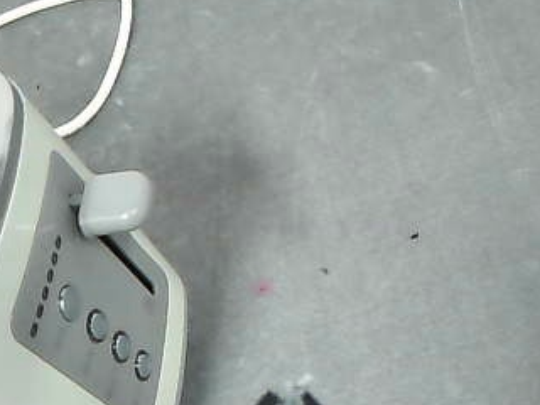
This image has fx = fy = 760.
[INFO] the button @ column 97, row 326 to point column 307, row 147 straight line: 20 cm
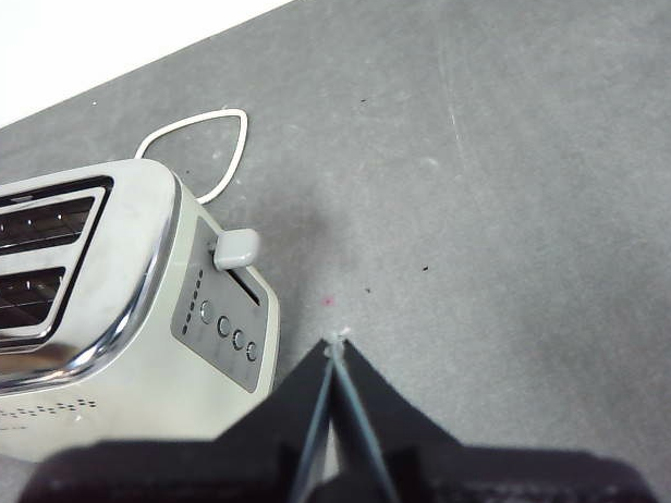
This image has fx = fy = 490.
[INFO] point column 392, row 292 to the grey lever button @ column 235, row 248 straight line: 15 cm
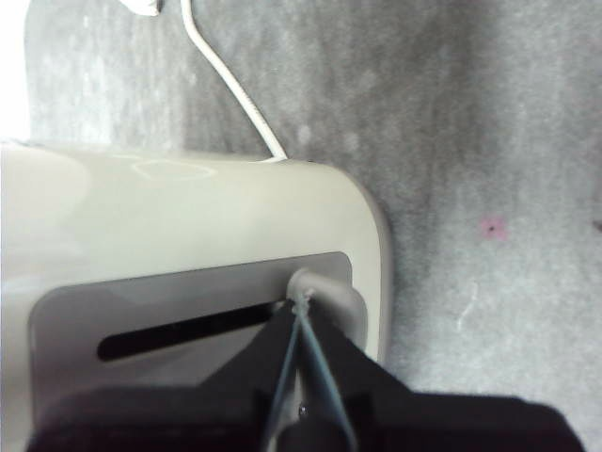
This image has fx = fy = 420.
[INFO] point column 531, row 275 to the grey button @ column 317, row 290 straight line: 9 cm
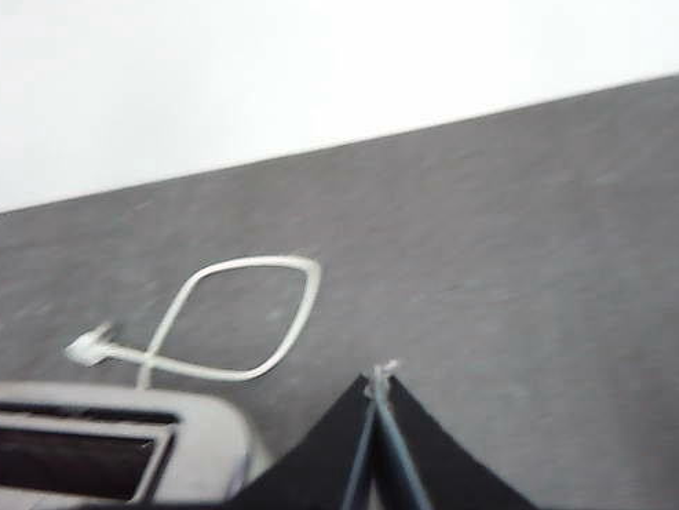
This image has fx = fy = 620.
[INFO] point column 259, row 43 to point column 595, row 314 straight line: 47 cm
